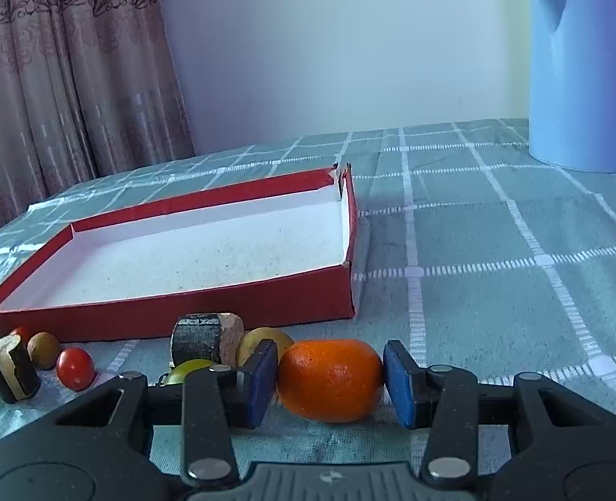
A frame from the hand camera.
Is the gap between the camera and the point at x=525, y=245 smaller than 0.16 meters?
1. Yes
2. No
2
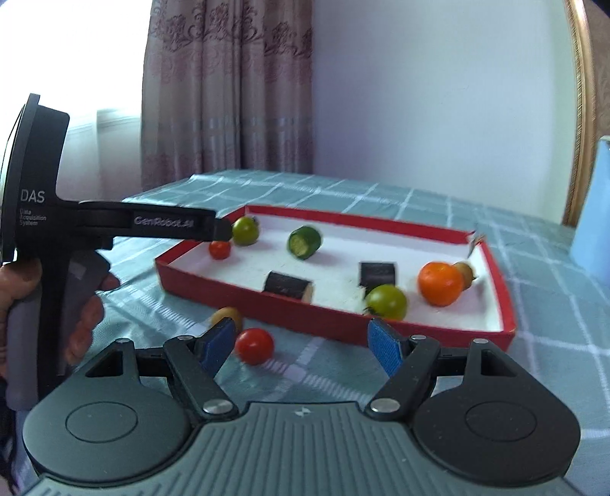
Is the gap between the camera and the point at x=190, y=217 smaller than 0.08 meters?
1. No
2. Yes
1
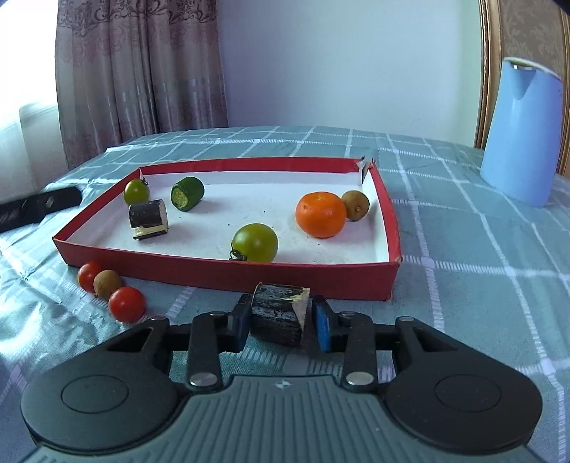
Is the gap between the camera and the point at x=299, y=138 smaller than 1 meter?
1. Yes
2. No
1
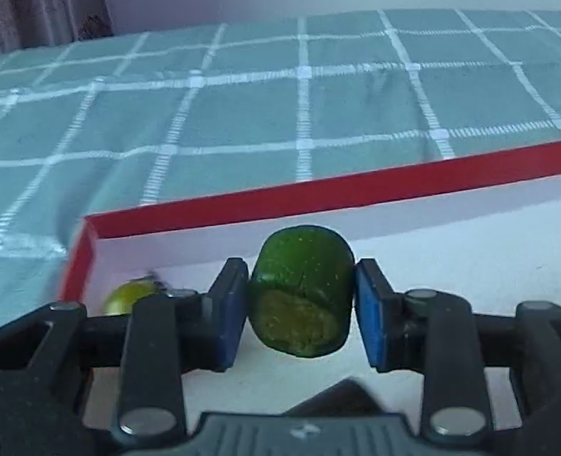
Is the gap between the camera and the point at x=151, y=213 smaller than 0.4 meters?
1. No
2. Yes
2
